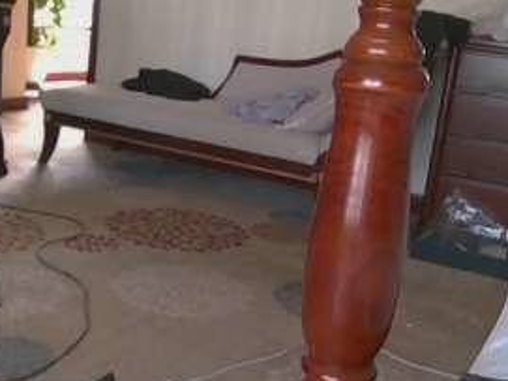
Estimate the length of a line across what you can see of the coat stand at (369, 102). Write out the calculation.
True size ≈ 7.6 cm
Endpoints: (336, 98), (418, 110)
Size in pixels = √((418 - 336)² + (110 - 98)²) = 83 px
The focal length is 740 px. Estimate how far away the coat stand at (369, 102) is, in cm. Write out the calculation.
Distance = focal length · true size / size in pixels = 740 · 7.6 / 83 = 67.8 cm
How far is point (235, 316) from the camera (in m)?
2.204
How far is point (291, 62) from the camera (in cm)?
375.8
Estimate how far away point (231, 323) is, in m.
2.142
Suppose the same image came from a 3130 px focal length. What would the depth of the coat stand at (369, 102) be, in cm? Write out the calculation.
Distance = focal length · true size / size in pixels = 3130 · 7.6 / 83 = 286.6 cm
